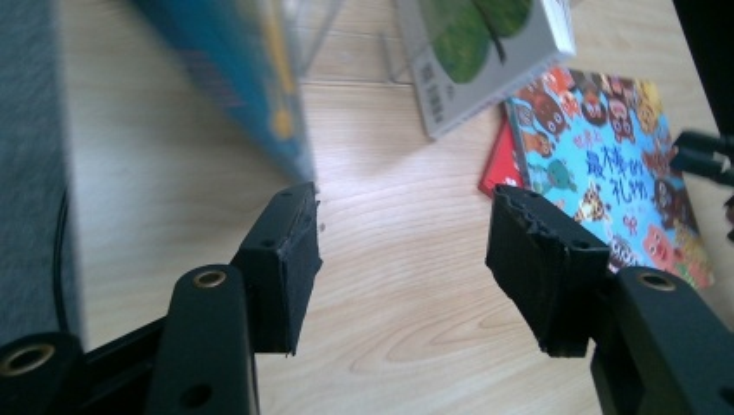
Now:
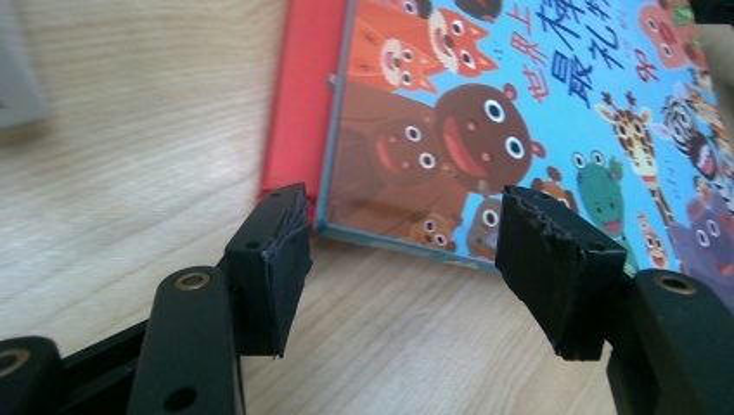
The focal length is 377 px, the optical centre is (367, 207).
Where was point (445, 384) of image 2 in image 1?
hidden
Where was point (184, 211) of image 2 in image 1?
[461, 175]
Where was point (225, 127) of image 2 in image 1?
[476, 155]
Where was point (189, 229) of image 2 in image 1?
[461, 181]
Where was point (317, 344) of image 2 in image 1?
[485, 232]
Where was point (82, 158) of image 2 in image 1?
[442, 150]
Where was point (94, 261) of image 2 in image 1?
[440, 179]
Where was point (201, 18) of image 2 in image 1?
[477, 118]
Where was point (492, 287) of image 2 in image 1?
hidden
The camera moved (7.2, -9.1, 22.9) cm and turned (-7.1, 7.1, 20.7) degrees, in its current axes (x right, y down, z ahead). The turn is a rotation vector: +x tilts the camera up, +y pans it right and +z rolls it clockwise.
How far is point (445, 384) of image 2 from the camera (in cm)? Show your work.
In image 1: hidden, so can't triangulate
Estimated depth ≈ 12.7 cm
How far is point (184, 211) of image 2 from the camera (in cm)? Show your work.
In image 1: (461, 175)
Lens distortion: small
Corrected for the turn = (461, 175) rotated by (7.1, -7.1, -20.7) degrees = (389, 106)
Shift in x = 389 − 184 = 205 px
Pixels from centre = 389 − 367 = 22 px
Depth = (focal length × move right − pixels from centre × move ahead) / shift = (377 × 7.2 − 22 × 22.9) / 205 = (2714.4 − 503.8) / 205 = 2210.6 / 205 = 10.8 cm
